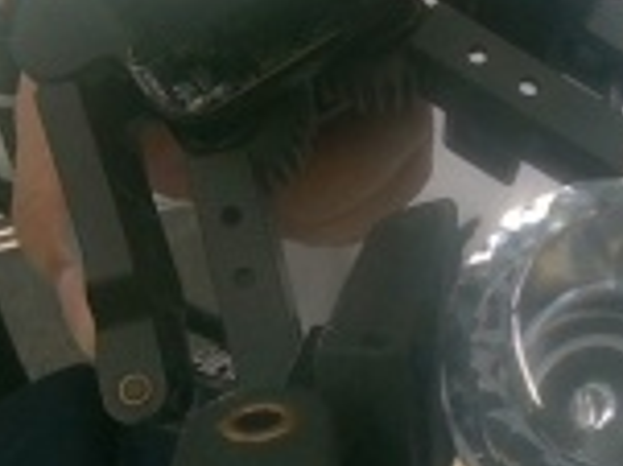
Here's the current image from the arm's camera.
Say the depth of the surface at 63,101. Answer in a sentence.
=> The camera's distance to the surface at 63,101 comes out to 15.7cm.
Say the depth of the surface at 431,22. Answer in a sentence.
=> The camera's distance to the surface at 431,22 comes out to 15.5cm.
Say the depth of the surface at 6,418. Answer in a sentence.
=> The camera's distance to the surface at 6,418 comes out to 34.4cm.
Say the depth of the surface at 84,447. Answer in a sentence.
=> The camera's distance to the surface at 84,447 comes out to 32.9cm.
Say the depth of the surface at 150,47. Answer in a sentence.
=> The camera's distance to the surface at 150,47 comes out to 14.9cm.
